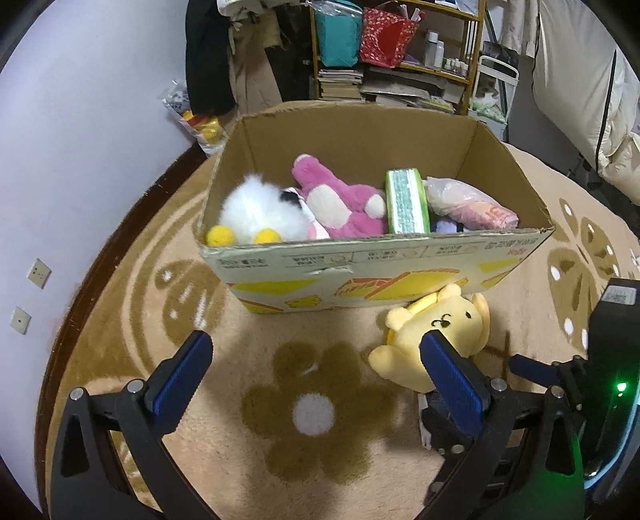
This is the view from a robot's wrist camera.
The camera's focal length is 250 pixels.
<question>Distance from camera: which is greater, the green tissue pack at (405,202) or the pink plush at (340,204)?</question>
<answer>pink plush</answer>
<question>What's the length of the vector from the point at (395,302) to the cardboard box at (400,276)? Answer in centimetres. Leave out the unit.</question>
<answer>5.6</answer>
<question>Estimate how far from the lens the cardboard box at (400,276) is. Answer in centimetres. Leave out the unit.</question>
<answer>15.4</answer>
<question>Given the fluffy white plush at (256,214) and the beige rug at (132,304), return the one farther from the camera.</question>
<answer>beige rug</answer>
